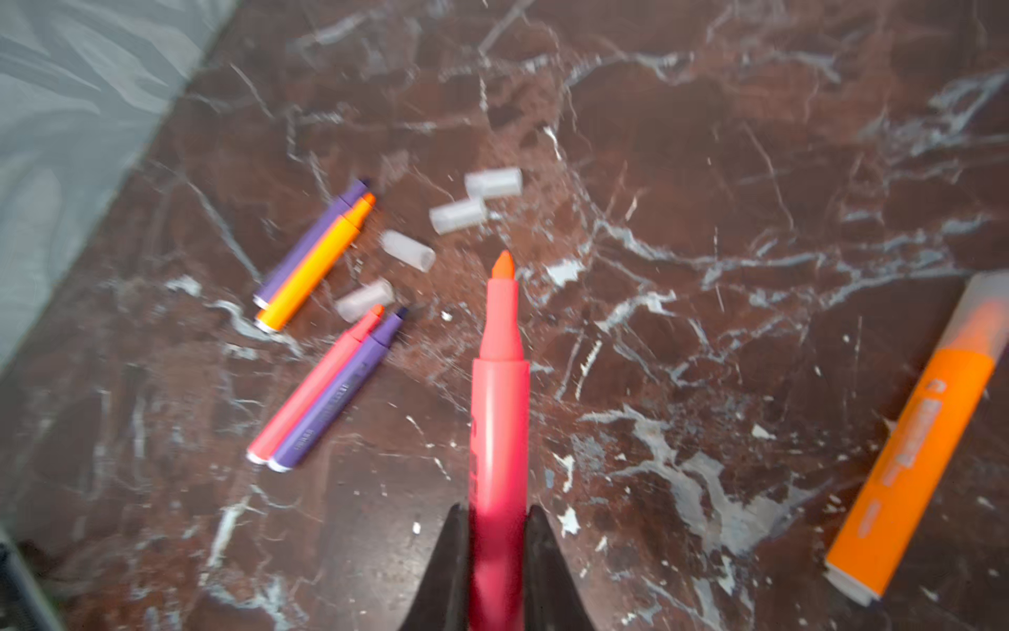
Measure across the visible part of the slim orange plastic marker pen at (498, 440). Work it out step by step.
Actual size ≈ 1.3 cm
Edge pixels: (470, 440), (527, 441)
Size in pixels = sqrt((527 - 470)^2 + (441 - 440)^2) = 57 px
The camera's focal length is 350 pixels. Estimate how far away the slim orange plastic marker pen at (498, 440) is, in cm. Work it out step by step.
Distance from the camera = focal length * actual size / size in pixels = 350 * 1.3 / 57 = 8.0 cm
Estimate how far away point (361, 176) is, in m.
0.292
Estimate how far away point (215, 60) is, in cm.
44.2
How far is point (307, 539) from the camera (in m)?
0.213
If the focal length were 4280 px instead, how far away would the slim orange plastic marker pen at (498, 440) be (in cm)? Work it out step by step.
Distance from the camera = focal length * actual size / size in pixels = 4280 * 1.3 / 57 = 97.6 cm
